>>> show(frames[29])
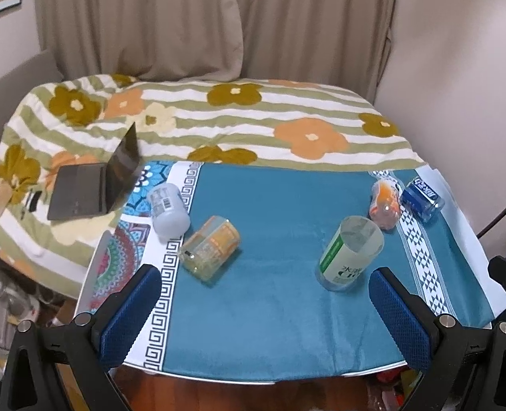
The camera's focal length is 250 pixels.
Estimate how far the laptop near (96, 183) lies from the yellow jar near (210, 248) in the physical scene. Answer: about 25 inches
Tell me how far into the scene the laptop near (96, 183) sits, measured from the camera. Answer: about 29 inches
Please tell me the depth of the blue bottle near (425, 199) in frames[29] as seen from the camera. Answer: about 16 inches
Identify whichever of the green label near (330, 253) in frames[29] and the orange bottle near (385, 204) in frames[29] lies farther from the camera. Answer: the orange bottle
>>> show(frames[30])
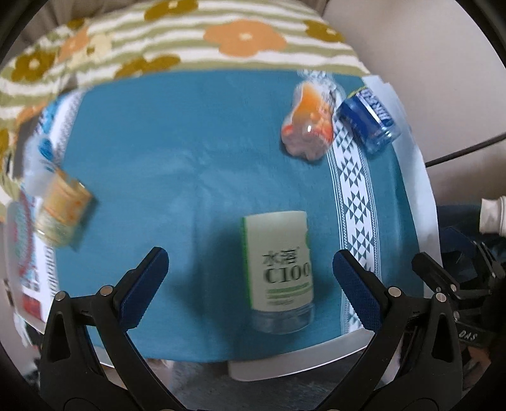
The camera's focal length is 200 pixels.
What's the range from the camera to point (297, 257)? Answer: about 6 inches
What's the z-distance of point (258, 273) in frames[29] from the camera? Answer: about 14 inches
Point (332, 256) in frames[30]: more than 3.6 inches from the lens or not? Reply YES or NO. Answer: YES
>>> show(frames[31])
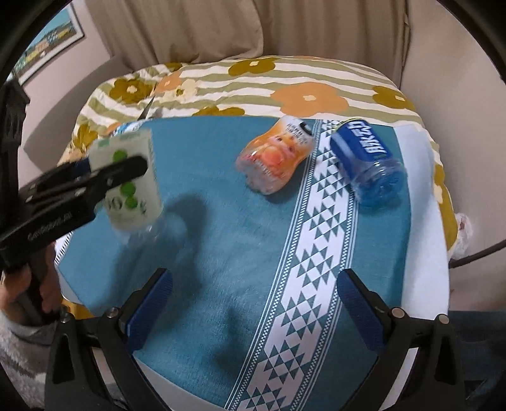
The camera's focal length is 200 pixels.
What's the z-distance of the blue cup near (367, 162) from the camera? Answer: about 6 inches
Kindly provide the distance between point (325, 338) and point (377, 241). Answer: about 4 inches
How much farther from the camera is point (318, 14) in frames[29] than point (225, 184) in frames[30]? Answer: 34 inches
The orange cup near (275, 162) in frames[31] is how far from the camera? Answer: about 7 inches
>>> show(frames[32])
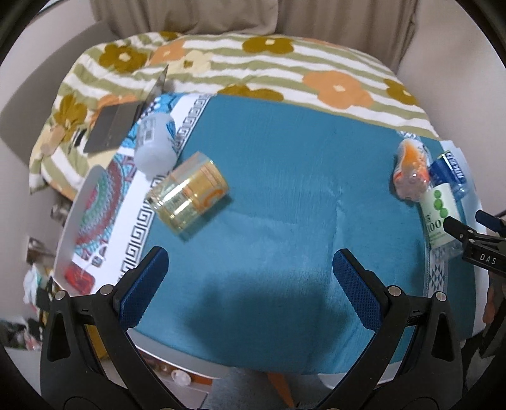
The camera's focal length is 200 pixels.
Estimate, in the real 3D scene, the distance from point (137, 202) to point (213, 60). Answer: about 32 inches
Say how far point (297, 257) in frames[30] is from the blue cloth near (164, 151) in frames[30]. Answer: about 7 inches
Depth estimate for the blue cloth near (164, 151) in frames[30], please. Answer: about 8 inches
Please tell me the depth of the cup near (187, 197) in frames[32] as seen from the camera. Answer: about 7 inches
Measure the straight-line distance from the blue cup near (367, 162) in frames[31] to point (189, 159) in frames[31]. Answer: about 10 inches
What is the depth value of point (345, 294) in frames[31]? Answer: about 4 inches
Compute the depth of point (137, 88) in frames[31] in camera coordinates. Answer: about 37 inches
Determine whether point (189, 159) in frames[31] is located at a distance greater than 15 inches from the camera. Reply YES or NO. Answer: NO
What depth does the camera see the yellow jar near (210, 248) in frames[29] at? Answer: about 13 inches
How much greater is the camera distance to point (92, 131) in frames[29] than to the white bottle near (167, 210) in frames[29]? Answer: about 21 inches
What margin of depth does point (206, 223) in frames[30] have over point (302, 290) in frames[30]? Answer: about 2 inches
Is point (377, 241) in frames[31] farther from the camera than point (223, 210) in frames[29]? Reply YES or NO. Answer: NO
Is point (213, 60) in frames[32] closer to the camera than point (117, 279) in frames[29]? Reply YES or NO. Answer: NO
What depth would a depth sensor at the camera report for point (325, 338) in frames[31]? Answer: about 6 inches
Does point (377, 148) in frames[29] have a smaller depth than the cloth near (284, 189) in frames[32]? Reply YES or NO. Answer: NO
